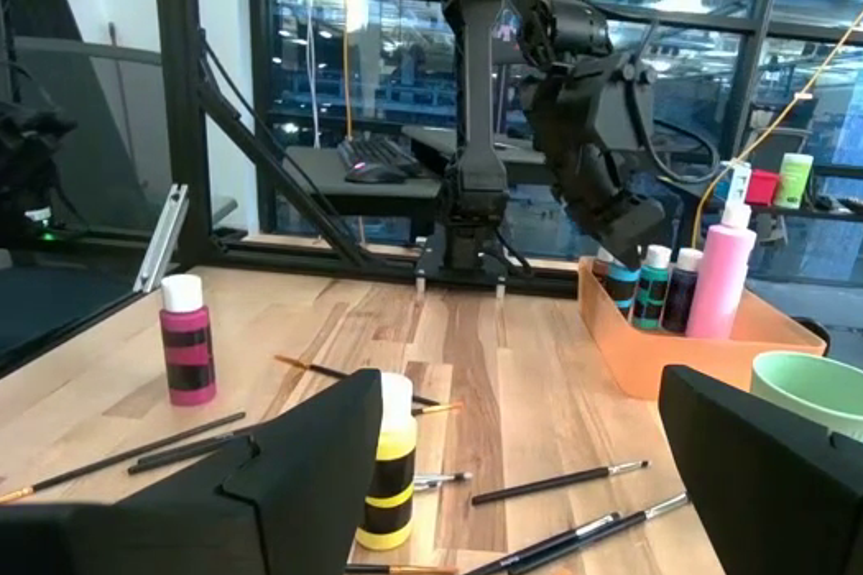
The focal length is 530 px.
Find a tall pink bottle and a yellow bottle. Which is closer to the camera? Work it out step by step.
Tall pink bottle: at (730, 239), depth ≈ 57.4 cm
Yellow bottle: at (383, 529), depth ≈ 29.8 cm
Compare the depths: 29.8 < 57.4
Closer: yellow bottle
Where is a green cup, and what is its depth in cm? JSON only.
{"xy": [807, 383], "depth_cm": 35.1}
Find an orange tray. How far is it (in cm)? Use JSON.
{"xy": [640, 352], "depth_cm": 47.4}
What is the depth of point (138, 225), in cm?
80.1
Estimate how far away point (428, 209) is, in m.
1.069
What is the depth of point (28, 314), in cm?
113.8
